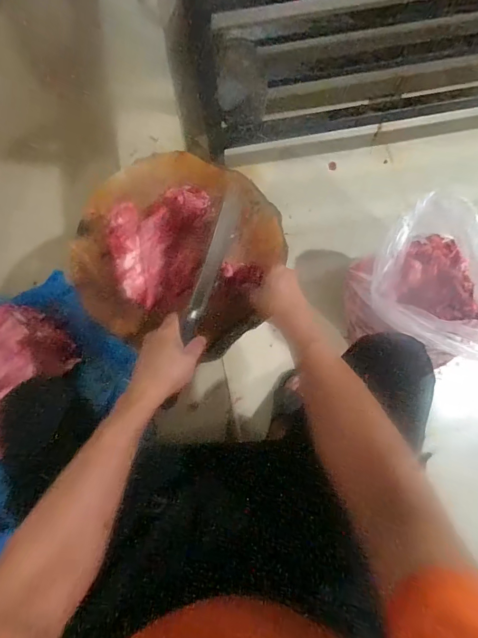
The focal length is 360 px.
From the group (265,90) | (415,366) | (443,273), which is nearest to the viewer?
(415,366)

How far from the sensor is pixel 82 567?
1.220 feet

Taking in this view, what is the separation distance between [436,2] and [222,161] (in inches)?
30.18

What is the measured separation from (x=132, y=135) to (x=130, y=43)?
445 mm

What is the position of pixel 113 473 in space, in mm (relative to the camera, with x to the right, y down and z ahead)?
(-142, 175, 411)

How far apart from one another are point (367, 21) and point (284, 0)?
0.786ft

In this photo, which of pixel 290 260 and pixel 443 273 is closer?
pixel 443 273

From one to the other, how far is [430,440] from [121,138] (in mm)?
1226

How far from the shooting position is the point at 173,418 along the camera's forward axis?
65.7cm

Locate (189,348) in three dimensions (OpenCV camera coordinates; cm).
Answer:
(-6.7, 4.0, 49.2)

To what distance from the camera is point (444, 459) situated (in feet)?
3.627

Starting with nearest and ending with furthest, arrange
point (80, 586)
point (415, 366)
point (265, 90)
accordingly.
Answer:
1. point (80, 586)
2. point (415, 366)
3. point (265, 90)

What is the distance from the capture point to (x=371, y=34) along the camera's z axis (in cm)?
101.1

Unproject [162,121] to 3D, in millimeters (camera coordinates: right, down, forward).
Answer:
(-173, -448, 823)

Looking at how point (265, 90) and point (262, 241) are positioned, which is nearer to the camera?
point (262, 241)

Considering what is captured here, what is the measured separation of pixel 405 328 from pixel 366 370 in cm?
28.3

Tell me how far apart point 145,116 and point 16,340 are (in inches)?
22.77

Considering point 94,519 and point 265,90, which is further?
point 265,90

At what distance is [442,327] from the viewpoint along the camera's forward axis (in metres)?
0.697

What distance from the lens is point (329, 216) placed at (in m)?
1.001

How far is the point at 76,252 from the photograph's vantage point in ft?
2.083

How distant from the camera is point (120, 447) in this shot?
42.2 centimetres

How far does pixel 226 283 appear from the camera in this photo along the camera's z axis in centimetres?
60.9
